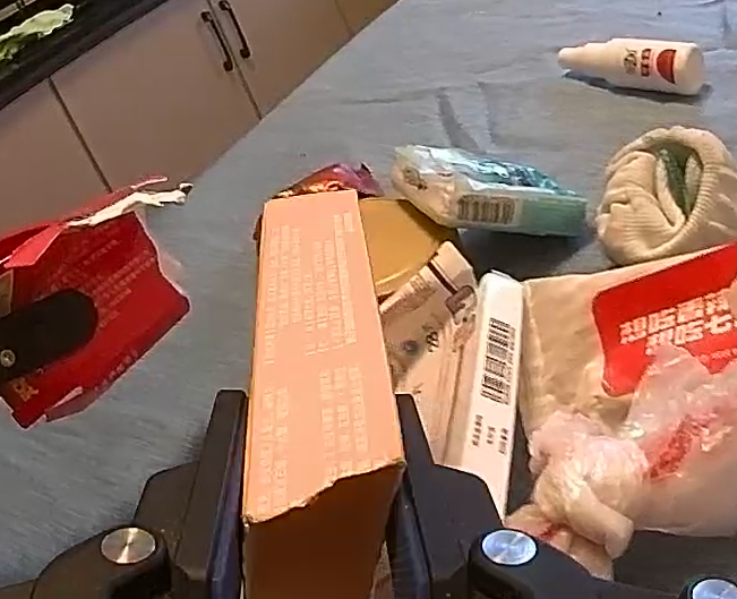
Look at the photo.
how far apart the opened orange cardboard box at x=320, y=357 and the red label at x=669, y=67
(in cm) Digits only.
32.5
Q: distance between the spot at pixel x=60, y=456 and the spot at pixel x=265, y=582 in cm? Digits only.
22.9
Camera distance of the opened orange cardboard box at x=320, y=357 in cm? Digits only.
11.3
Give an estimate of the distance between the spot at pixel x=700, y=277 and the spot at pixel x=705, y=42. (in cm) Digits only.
28.4
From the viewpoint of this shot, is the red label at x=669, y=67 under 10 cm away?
Nope.
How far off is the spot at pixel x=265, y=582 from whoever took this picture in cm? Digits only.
9.7
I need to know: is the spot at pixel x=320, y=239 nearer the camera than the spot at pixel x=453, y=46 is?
Yep.
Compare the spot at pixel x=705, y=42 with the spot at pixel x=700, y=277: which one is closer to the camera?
spot at pixel x=700, y=277
